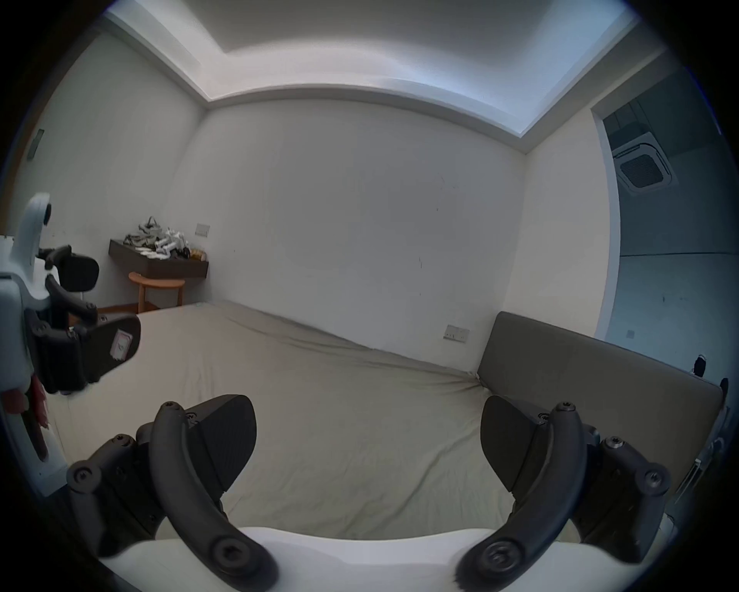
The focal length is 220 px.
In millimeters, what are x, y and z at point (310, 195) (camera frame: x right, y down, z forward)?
(-422, -715, 1411)

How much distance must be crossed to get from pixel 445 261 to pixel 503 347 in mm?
680

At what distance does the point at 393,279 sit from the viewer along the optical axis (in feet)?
4.684

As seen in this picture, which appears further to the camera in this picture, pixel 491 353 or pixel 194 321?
pixel 491 353

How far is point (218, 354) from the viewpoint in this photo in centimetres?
75.8

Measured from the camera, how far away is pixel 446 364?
4.776ft

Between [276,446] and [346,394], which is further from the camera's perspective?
[346,394]

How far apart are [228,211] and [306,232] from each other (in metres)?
0.754

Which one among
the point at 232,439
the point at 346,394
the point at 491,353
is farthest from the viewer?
the point at 491,353

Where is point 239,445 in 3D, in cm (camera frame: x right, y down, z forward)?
(-5.5, 6.4, 6.8)

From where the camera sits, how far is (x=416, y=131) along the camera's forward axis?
4.361 feet

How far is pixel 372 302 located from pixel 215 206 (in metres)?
1.553

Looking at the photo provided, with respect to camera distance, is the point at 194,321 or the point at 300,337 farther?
the point at 300,337

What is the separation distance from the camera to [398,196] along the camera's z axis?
1382 millimetres

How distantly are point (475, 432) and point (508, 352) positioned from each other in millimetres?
600

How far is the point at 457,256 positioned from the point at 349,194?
849 mm

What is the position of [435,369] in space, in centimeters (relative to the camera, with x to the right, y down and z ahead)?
(43.8, 48.4, 135.6)

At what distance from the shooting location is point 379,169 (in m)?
1.372

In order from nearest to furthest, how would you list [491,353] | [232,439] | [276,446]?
1. [232,439]
2. [276,446]
3. [491,353]

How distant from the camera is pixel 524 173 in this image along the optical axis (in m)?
1.305

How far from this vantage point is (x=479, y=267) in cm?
139.2

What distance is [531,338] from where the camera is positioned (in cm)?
93.2

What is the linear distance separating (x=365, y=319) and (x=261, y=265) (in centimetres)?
84.9
